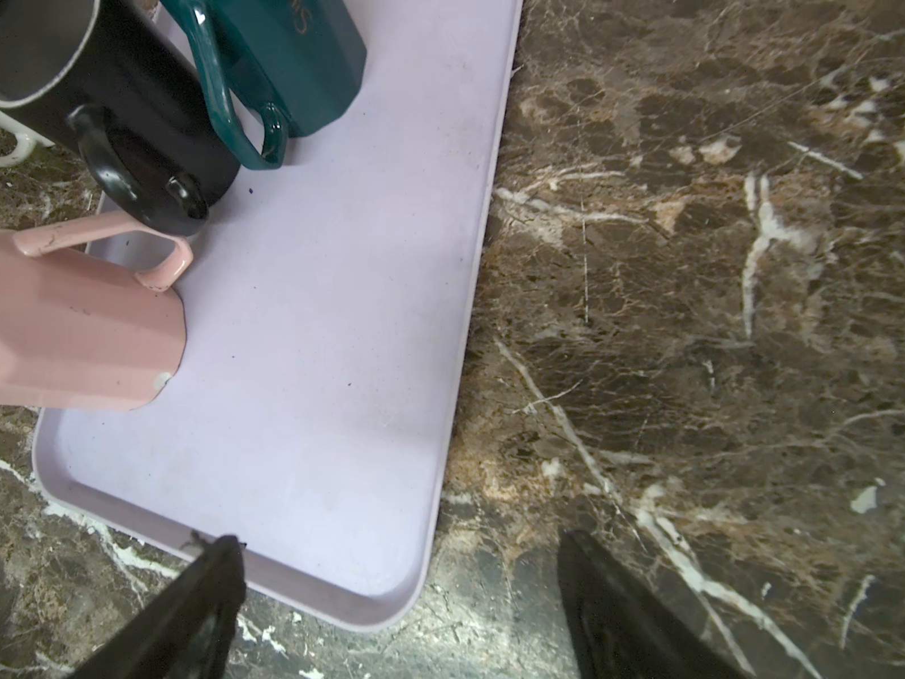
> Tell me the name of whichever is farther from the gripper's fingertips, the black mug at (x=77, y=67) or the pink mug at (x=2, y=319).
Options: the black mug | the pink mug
the black mug
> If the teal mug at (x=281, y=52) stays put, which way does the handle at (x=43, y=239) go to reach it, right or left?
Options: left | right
right
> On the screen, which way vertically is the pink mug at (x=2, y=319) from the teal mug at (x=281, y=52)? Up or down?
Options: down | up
down
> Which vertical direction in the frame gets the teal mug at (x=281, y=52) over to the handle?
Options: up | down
down
